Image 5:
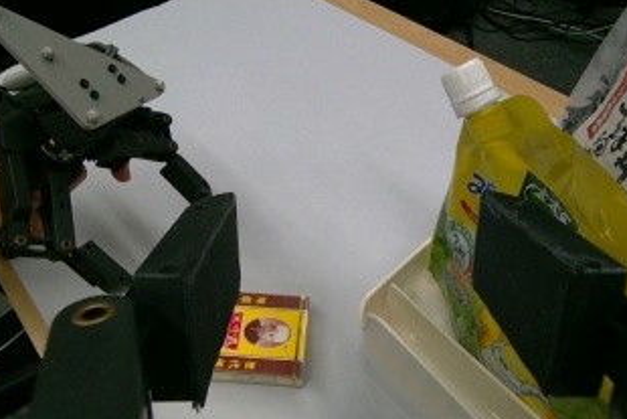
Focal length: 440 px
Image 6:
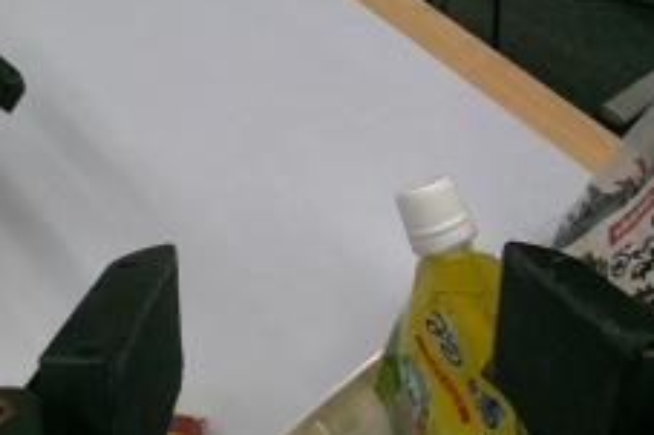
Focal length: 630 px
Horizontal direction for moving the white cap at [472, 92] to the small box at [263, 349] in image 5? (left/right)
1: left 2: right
1
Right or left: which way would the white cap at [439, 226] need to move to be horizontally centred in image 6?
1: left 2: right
1
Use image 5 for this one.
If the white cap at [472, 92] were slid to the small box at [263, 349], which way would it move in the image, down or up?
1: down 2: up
1
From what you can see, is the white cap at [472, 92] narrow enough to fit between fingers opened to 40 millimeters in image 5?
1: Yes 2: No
1
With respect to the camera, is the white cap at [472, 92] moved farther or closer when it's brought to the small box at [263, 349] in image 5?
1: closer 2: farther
2
